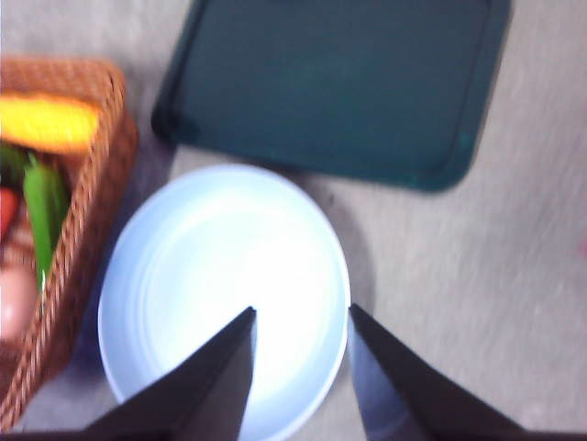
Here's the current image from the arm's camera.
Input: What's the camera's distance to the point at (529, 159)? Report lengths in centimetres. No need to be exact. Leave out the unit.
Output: 26
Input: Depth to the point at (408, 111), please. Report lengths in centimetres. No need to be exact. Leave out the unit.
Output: 29
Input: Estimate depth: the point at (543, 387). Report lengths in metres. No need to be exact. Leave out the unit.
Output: 0.23
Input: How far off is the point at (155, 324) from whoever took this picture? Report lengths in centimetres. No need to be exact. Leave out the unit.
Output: 33
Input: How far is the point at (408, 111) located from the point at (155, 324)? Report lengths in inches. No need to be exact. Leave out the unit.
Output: 10
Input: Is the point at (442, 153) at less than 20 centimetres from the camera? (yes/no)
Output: No.
